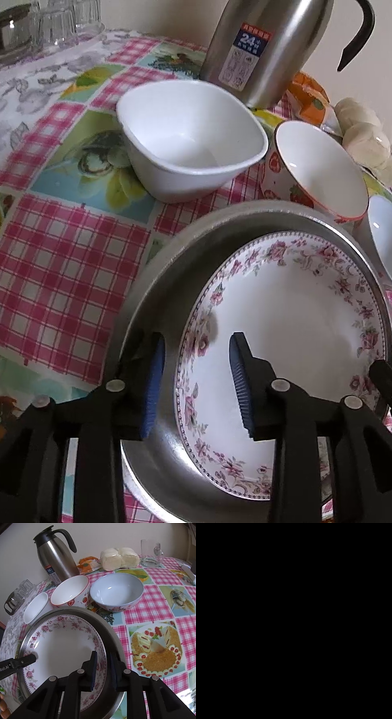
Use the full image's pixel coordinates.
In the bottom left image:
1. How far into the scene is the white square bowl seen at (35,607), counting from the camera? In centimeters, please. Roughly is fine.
27
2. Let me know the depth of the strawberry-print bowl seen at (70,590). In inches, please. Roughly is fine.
11
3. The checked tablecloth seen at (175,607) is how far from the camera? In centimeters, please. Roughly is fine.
17
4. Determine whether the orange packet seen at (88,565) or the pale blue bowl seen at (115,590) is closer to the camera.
pale blue bowl
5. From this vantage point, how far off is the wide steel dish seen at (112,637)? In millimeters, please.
125
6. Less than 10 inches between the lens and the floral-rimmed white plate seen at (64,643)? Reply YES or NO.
YES.
